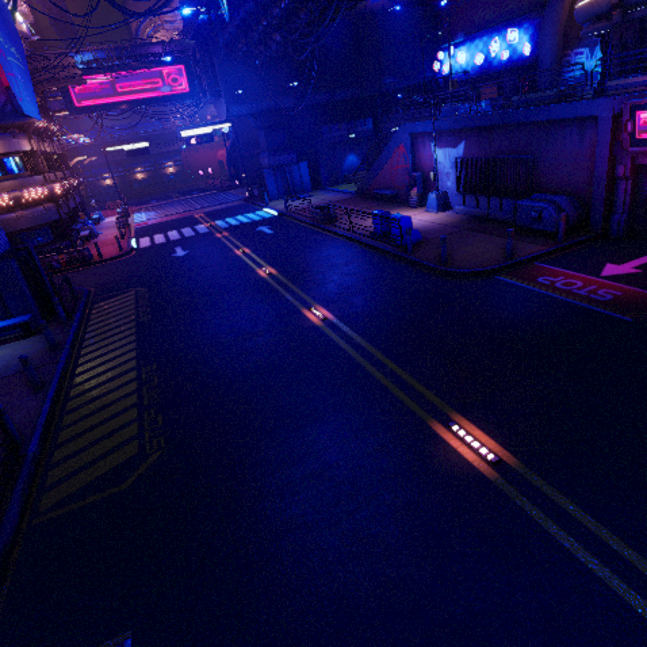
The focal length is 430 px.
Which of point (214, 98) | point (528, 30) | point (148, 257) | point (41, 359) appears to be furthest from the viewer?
point (214, 98)

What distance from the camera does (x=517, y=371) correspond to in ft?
31.0

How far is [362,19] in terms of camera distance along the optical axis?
37281 millimetres

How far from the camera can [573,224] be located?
53.3ft

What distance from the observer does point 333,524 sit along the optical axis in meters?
6.68

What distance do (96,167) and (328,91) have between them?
47789 millimetres

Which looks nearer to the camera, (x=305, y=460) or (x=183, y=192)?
(x=305, y=460)

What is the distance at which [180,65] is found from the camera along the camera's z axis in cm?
4921

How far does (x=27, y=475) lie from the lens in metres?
8.84

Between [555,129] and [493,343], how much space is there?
447 inches

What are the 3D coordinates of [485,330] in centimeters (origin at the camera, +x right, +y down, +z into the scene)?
(427, 19, 1134)

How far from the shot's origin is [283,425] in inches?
360

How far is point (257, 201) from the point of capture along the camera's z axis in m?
40.2

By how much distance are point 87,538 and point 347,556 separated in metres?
4.42

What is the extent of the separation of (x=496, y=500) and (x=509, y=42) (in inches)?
1432

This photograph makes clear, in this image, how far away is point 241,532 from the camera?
22.5 ft

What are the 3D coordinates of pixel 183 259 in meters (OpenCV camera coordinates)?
(-7.91, -3.64, 24.62)

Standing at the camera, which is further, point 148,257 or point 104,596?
point 148,257

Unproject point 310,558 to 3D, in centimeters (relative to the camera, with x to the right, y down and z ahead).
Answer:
(-18, 336, 623)

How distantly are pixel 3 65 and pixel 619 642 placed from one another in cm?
2043

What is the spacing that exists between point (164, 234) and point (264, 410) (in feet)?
88.8

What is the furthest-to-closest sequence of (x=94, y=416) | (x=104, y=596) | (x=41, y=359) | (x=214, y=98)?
(x=214, y=98) → (x=41, y=359) → (x=94, y=416) → (x=104, y=596)
